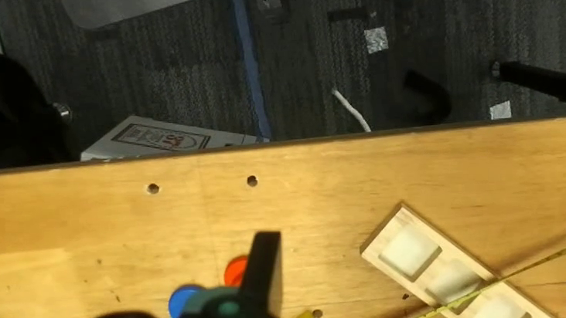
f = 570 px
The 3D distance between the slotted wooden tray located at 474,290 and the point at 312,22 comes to 93.1cm.
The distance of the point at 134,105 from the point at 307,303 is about 98.9cm.
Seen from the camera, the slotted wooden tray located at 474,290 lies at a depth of 46.2cm.
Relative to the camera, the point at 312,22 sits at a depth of 128.9cm.
